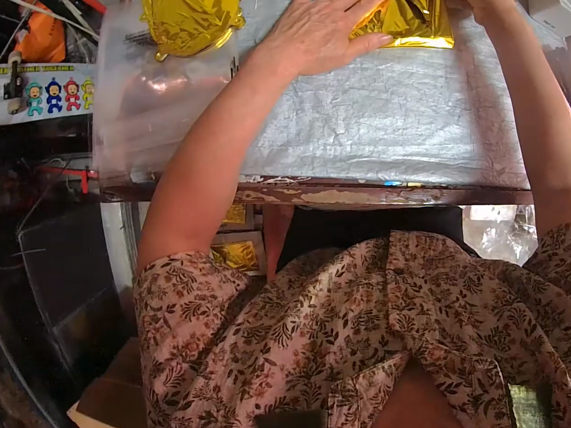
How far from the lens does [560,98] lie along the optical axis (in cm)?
17.0

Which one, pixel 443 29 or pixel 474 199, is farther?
pixel 474 199

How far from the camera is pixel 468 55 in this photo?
0.902 ft

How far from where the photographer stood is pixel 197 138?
25.3 centimetres

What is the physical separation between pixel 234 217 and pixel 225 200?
0.559 m

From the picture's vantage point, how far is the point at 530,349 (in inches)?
5.63

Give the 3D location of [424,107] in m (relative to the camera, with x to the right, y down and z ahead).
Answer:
(0.166, -0.130, 0.299)

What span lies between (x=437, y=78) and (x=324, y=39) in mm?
153

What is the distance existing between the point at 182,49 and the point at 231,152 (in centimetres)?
16.9

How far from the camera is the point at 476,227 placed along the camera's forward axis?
100.2 centimetres

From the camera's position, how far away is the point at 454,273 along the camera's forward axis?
0.255 meters

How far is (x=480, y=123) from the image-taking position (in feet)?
0.965

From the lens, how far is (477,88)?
28.5 centimetres

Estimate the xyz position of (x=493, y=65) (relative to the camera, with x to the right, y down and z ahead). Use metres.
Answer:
(0.277, -0.205, 0.272)

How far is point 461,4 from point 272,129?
0.311m

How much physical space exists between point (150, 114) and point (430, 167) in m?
0.359

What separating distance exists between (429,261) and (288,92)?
258 millimetres

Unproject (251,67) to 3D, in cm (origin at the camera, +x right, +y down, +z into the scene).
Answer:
(-3.9, -14.4, 25.6)

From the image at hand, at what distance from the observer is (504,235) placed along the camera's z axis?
0.997 metres
